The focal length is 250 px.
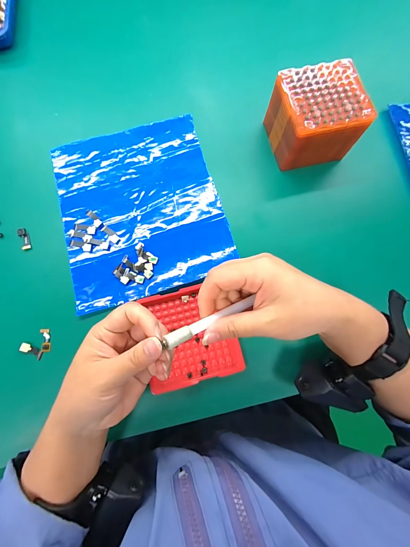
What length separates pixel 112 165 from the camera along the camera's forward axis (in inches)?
12.99

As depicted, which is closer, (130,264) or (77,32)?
(130,264)

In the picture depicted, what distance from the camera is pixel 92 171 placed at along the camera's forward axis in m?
0.330

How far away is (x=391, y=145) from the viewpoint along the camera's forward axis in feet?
1.097

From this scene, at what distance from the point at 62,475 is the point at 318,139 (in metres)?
0.398

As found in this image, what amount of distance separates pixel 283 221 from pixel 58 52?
0.443m

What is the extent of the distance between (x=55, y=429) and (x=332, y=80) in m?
0.434

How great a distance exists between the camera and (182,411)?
268 mm

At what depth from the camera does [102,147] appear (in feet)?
1.103

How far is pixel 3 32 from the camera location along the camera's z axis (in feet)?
1.213

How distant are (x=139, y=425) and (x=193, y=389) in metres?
0.064

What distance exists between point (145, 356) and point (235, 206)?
8.35 inches

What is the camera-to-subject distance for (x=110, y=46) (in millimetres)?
423

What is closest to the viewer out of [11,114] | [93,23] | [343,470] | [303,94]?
[343,470]

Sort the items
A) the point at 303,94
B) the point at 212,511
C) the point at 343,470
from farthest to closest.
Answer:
the point at 303,94, the point at 343,470, the point at 212,511

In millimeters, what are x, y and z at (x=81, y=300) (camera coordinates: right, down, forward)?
(-142, 31, 289)

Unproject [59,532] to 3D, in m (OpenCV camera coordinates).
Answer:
(-0.111, 0.196, 0.190)

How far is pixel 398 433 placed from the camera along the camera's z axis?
0.254 m

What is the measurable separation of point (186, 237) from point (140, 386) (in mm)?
171

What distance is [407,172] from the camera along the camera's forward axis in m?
0.324

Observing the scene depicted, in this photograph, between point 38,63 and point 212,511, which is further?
point 38,63

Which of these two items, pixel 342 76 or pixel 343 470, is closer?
pixel 343 470

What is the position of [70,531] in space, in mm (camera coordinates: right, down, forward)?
(-106, 203, 197)
